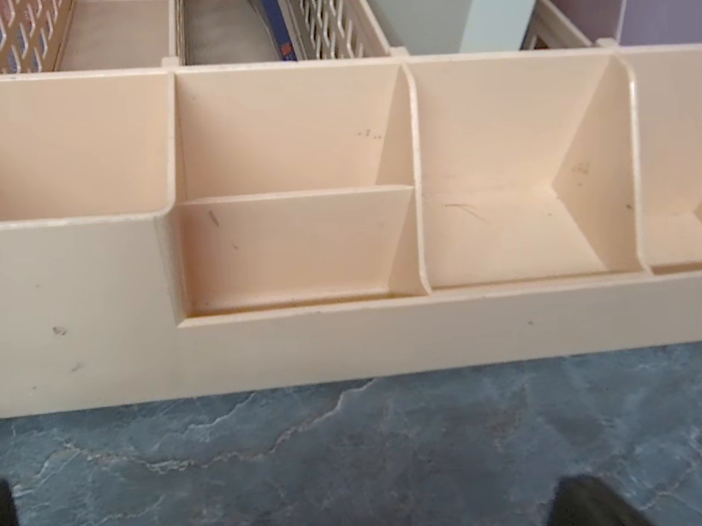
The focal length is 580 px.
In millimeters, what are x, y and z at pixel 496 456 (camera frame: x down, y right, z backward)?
(61, 48, -217)

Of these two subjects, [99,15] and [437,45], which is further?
[99,15]

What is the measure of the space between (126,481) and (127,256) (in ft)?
0.264

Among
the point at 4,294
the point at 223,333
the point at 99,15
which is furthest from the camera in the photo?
the point at 99,15

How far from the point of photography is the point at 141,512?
18.7 centimetres

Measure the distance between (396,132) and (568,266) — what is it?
0.288 feet

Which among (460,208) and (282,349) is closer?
(282,349)

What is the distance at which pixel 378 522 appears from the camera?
0.198m

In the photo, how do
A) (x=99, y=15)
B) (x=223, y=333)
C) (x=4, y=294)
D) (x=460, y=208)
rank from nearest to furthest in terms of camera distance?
(x=4, y=294)
(x=223, y=333)
(x=460, y=208)
(x=99, y=15)

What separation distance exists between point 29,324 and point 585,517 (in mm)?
147

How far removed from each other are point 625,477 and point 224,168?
171mm

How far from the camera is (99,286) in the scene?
15.8cm

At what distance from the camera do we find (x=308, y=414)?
8.49 inches

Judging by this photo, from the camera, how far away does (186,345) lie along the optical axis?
18.7 centimetres

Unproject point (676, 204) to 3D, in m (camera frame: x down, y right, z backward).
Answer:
(-0.028, 0.149, -0.291)

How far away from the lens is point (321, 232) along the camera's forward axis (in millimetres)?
208

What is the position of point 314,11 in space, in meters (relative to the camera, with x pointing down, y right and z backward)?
(-0.143, -0.023, -0.336)

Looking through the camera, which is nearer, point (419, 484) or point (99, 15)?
point (419, 484)

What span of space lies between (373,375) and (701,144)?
6.65 inches

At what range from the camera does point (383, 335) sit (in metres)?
0.207

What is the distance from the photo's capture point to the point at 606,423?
23.1cm

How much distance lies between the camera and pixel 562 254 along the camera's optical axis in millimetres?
247

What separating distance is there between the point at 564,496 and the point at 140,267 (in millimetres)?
112
